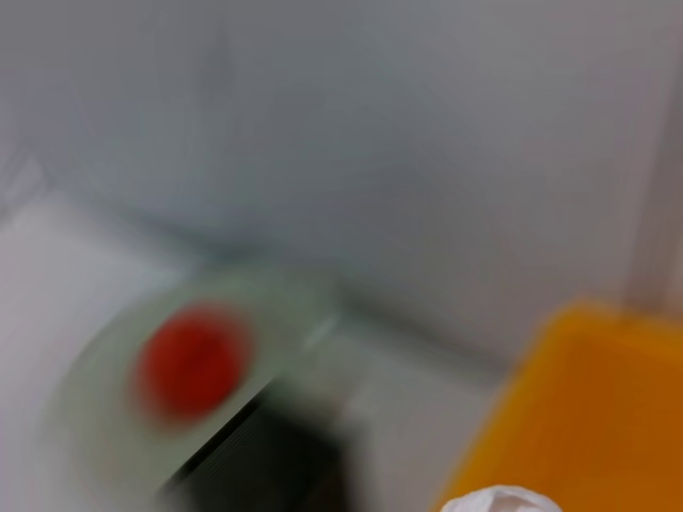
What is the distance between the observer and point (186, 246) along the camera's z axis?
2.340 feet

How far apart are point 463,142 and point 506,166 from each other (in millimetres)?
35

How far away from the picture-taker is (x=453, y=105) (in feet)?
1.458

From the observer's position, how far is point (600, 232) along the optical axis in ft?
1.398

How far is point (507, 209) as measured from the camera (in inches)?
18.06

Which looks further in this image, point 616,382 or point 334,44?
point 334,44

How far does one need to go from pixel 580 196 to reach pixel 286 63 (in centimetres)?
24.7

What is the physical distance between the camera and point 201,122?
605 mm

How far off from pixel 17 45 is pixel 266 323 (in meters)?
0.442

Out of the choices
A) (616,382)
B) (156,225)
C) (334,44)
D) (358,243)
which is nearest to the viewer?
(616,382)

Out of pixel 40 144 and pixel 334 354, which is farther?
pixel 40 144

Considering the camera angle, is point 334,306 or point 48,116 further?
point 48,116

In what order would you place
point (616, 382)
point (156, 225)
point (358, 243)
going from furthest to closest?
point (156, 225) > point (358, 243) > point (616, 382)

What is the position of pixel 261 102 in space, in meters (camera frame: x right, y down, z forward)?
(-0.074, -0.131, 0.549)

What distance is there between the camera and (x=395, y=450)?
453 mm

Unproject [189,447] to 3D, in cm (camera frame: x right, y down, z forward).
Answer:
(-11.6, 13.8, 47.3)

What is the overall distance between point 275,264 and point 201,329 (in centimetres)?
15.9

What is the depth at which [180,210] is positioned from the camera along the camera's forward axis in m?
0.689

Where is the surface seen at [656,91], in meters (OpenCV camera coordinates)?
(0.171, -0.093, 0.363)

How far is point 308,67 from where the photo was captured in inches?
19.79

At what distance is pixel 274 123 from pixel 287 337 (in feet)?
0.603

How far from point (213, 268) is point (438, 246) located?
27.3cm

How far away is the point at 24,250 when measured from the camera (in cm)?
78.4
